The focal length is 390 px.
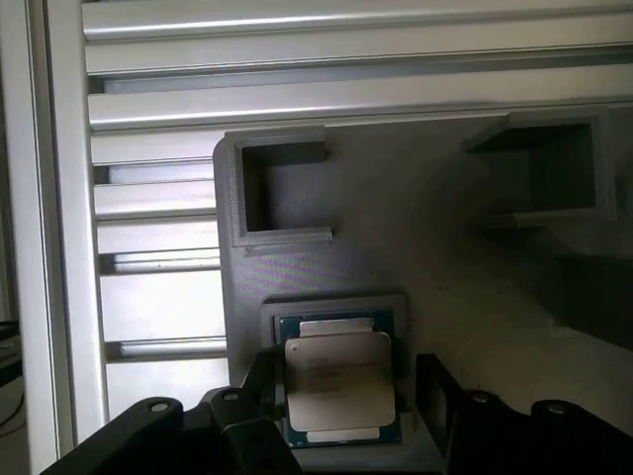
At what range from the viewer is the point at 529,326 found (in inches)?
6.52

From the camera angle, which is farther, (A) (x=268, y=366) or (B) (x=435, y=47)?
(B) (x=435, y=47)

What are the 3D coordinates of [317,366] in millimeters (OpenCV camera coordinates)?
(1, 48, 151)

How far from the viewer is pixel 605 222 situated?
16.4cm

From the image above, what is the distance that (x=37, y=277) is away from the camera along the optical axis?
6.71 inches

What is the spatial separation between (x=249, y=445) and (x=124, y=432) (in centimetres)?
3.0

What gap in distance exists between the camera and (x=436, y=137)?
6.46 inches

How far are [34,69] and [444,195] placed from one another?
18.8cm

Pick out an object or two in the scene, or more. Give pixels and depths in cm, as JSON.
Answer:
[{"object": "cpu", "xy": [336, 380], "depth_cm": 15.0}, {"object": "grey fixture plate", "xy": [406, 248], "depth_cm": 16.5}]

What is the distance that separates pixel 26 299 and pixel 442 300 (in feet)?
0.60

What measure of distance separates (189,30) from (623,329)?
0.676 feet

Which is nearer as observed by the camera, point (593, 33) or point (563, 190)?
point (563, 190)

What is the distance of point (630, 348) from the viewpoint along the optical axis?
0.13 metres

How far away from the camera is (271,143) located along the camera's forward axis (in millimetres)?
128

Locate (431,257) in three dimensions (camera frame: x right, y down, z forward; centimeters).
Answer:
(4.9, 0.7, 16.5)

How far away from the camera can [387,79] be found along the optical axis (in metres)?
0.17

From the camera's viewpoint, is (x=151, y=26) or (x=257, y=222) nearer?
(x=257, y=222)

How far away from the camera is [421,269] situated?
0.17m
